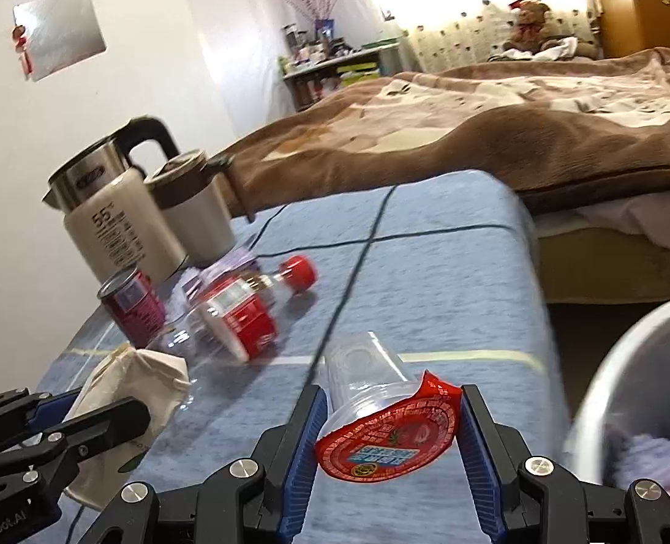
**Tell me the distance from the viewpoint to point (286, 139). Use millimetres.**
997 millimetres

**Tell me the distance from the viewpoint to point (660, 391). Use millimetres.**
175 millimetres

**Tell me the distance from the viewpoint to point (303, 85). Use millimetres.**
2436 millimetres

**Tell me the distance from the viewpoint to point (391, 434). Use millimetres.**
92 millimetres

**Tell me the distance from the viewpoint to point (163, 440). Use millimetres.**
242 millimetres

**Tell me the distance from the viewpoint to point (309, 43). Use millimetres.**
2433 millimetres

